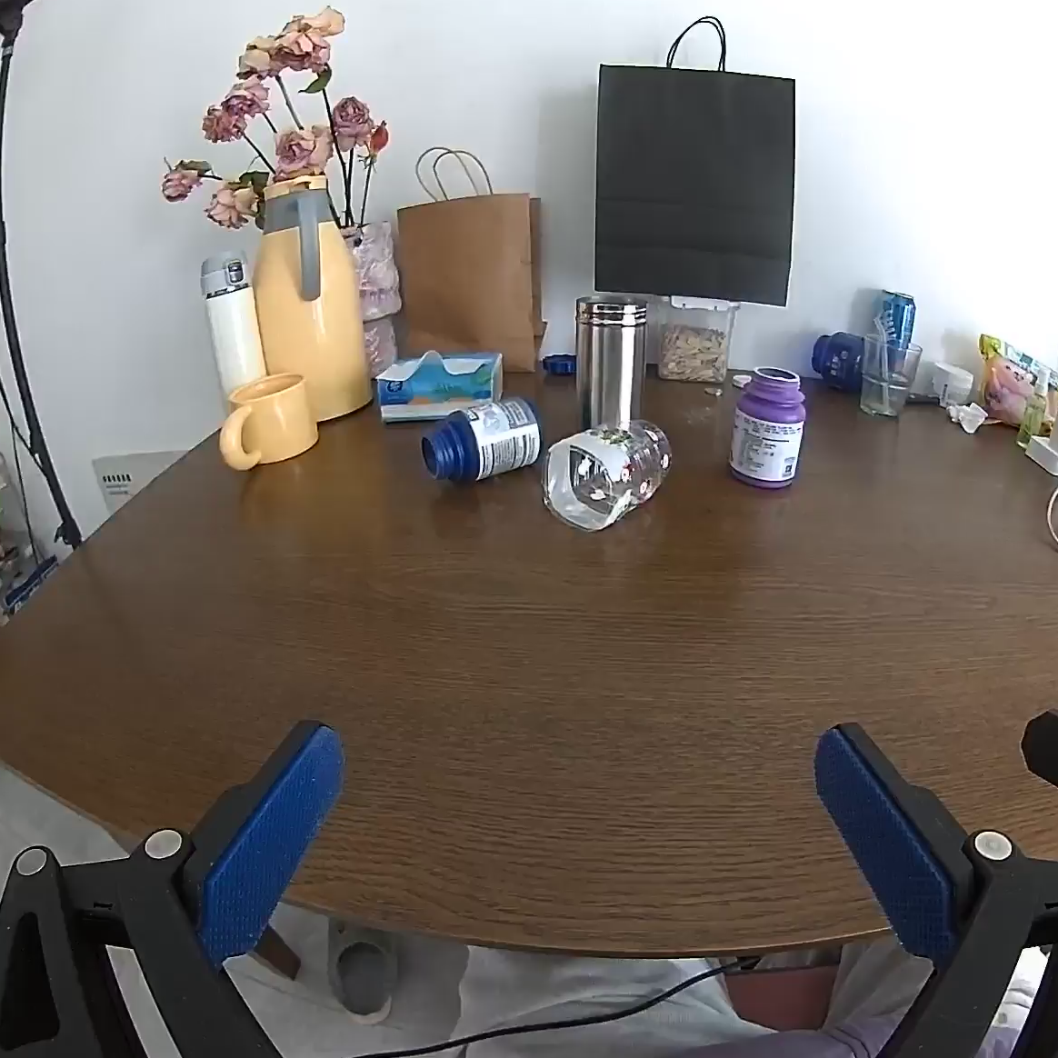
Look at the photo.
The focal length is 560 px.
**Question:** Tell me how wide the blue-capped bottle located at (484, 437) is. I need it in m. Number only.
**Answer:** 0.061

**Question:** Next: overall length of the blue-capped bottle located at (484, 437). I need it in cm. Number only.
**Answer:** 10.6

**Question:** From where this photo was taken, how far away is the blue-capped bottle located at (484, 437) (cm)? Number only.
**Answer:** 45.9

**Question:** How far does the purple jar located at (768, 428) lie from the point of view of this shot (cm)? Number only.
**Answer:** 45.4

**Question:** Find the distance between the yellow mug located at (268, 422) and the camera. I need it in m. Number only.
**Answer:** 0.522

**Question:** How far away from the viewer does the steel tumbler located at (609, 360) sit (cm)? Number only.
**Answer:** 46.6

